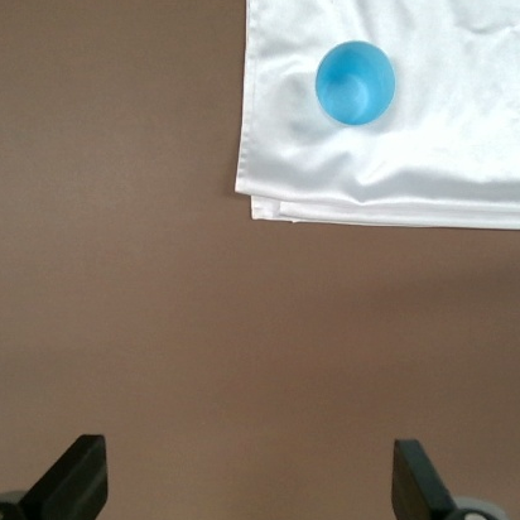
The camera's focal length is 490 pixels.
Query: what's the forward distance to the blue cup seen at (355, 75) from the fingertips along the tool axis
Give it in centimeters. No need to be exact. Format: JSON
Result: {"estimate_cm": 34}
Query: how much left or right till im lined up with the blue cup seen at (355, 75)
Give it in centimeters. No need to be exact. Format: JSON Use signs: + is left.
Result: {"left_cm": -8}
